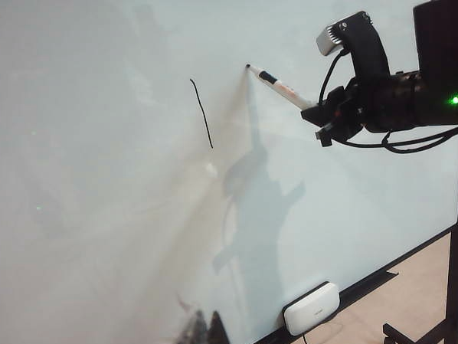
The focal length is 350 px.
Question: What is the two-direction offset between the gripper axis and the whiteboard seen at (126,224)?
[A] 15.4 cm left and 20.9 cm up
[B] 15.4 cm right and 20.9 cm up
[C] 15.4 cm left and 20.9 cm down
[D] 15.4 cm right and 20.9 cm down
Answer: C

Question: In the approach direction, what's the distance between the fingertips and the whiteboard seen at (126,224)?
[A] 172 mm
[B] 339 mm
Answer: B

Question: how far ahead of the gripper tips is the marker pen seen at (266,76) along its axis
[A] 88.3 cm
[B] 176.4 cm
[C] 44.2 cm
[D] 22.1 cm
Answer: C

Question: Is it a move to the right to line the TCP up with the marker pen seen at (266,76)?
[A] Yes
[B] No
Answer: A

